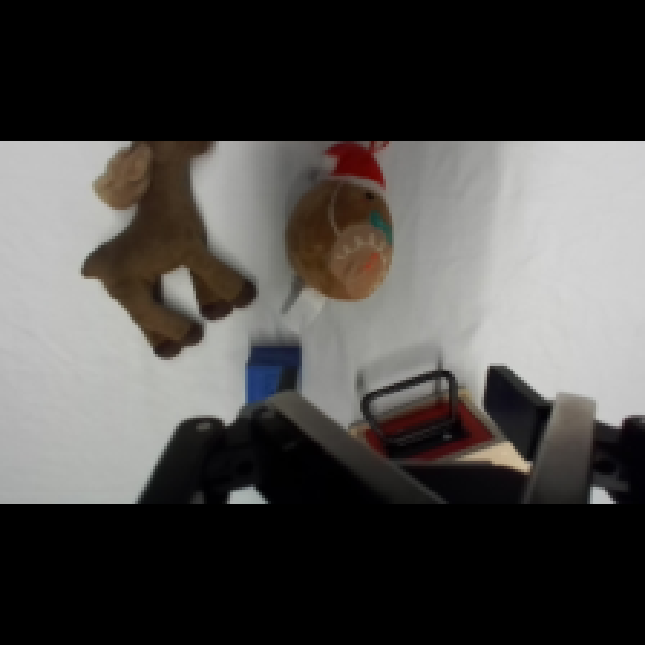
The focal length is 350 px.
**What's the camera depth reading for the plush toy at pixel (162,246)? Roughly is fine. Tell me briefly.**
It's 12 inches away.

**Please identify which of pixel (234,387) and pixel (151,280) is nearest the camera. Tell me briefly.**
pixel (151,280)

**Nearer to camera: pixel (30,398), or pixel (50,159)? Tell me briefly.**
Pixel (50,159), I think.

